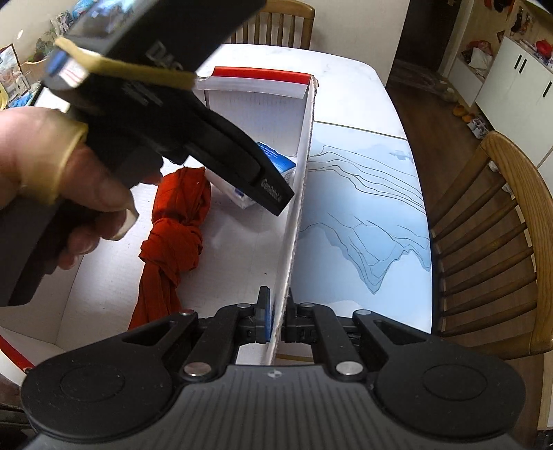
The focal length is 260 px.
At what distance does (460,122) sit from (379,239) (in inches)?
84.15

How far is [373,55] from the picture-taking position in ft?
3.217

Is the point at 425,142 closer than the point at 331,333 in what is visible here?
No

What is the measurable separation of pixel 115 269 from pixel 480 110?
253.7 centimetres

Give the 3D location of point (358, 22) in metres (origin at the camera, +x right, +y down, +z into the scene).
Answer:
(0.369, -0.949, 0.841)

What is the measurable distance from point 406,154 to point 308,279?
20.7 centimetres

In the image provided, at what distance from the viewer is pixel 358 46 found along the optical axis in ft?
3.131

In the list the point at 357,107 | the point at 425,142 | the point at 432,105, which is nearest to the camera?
the point at 357,107

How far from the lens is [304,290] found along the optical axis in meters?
0.196

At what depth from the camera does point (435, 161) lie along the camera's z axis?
1285 millimetres

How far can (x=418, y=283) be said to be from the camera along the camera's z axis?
0.200 meters

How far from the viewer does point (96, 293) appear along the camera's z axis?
0.608ft

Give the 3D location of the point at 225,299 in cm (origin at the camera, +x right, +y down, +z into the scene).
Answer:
(-4.0, 5.3, 19.1)

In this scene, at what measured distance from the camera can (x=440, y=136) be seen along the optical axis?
1.425 meters

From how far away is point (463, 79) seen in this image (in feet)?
5.163

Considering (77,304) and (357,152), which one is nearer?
(77,304)

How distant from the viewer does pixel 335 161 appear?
0.266 metres

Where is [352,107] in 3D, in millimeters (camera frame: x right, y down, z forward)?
(106, -175, 325)

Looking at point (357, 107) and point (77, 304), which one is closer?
point (77, 304)

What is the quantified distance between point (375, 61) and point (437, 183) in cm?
72.2

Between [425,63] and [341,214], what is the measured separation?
2.687 metres

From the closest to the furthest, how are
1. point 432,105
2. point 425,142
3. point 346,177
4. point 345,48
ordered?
point 346,177 < point 345,48 < point 425,142 < point 432,105

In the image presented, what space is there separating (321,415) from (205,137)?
0.111 m
